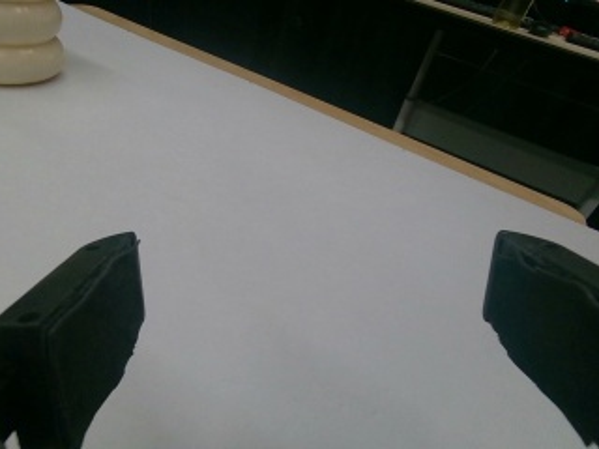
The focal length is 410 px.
The 3D distance between pixel (x=72, y=116) and pixel (x=450, y=144) comes to 169.3 centimeters.
The 3D distance between pixel (x=480, y=120) and pixel (x=586, y=375) comes to 180.5 centimeters.
The 3D distance between pixel (x=337, y=45) and pixel (x=139, y=401) comes to 177.6 centimeters.
Pixel (x=337, y=45) has a depth from the camera of 171.5 centimeters.
From the viewpoint of this photo, pixel (x=521, y=270) is 8.3 centimeters away.
Of pixel (x=586, y=375) and pixel (x=450, y=144), the one sitting further away is pixel (x=450, y=144).
From where the picture was taken, pixel (x=139, y=401) is about 15.5 centimeters away.
In camera coordinates, pixel (x=480, y=120) has a depth of 168.2 centimeters.
